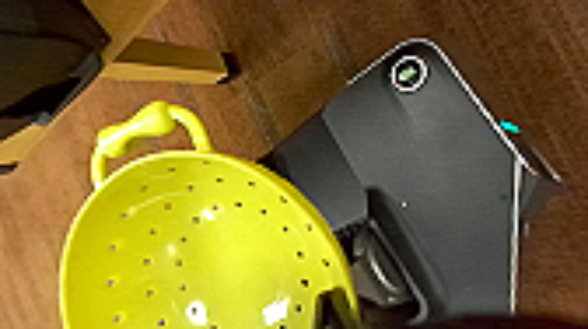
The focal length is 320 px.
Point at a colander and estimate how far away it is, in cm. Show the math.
Pixel: (204, 250)
Opposite edges: (78, 215), (316, 215)
Size in the image = 316 - 78 = 238 px
Physical size ≈ 11.5 cm
Distance = focal length · physical size / size in the image = 320 · 11.5 / 238 = 15.5 cm
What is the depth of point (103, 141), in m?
0.19
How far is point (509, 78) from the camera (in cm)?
67.0
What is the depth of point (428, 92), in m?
0.49
